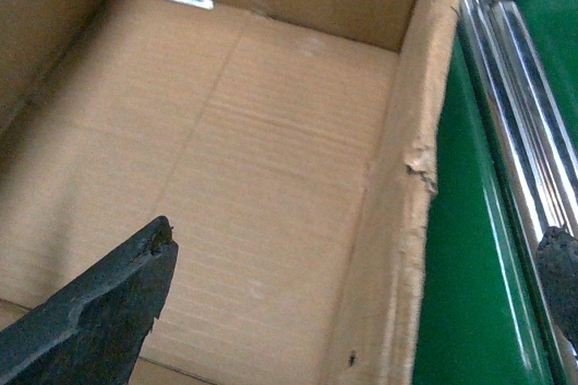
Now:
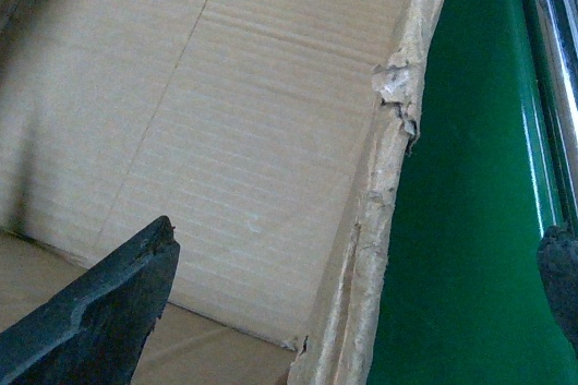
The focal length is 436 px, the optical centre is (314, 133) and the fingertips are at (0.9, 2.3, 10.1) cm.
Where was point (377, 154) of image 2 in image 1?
[411, 204]
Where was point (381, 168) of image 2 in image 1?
[414, 213]
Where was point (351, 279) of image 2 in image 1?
[400, 289]
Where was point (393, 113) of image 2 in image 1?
[418, 178]
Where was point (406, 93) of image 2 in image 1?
[428, 165]
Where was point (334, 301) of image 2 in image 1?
[388, 305]
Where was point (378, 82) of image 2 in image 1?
[409, 158]
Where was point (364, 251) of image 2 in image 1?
[409, 268]
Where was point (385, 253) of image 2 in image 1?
[422, 270]
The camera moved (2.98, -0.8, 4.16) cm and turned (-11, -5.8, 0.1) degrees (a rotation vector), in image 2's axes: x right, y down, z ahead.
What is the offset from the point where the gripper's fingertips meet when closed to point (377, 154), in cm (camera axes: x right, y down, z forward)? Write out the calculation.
In image 1: (411, 204)
Lens distortion: small
Corrected for the turn = (411, 204) rotated by (11, 5.8, -0.1) degrees = (457, 120)
Parallax in x = 457 − 377 = 80 px
Pixels from centre = 457 − 314 = 143 px
Depth = (focal length × move right − pixels from centre × move ahead) ÷ parallax = (436 × 2.98 − 143 × 4.16) ÷ 80 = (1299.28 − 594.88) ÷ 80 = 704.4 ÷ 80 = 8.8 cm
Right of the camera = (x − centre x) × depth ÷ focal length = (377 − 314) × 8.8 ÷ 436 = 1.3 cm
Down from the camera = (y − centre y) × depth ÷ focal length = (154 − 133) × 8.8 ÷ 436 = 0.4 cm
From the fingertips = (right, down, depth) − fingertips = (1.3, 0.4, 8.8) − (0.9, 2.3, 10.1) = (0.4, -1.9, -1.3) cm
Between the fingers? no
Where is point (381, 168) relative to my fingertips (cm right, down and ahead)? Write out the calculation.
In image 1: (414, 213)
Lens distortion: small
Corrected for the turn = (414, 213) rotated by (11, 5.8, -0.1) degrees = (460, 129)
Parallax in x = 460 − 381 = 79 px
Pixels from centre = 460 − 314 = 146 px
Depth = (focal length × move right − pixels from centre × move ahead) ÷ parallax = (436 × 2.98 − 146 × 4.16) ÷ 79 = (1299.28 − 607.36) ÷ 79 = 691.92 ÷ 79 = 8.8 cm
Right of the camera = (x − centre x) × depth ÷ focal length = (381 − 314) × 8.8 ÷ 436 = 1.4 cm
Down from the camera = (y − centre y) × depth ÷ focal length = (168 − 133) × 8.8 ÷ 436 = 0.7 cm
From the fingertips = (right, down, depth) − fingertips = (1.4, 0.7, 8.8) − (0.9, 2.3, 10.1) = (0.5, -1.6, -1.3) cm
Between the fingers? no
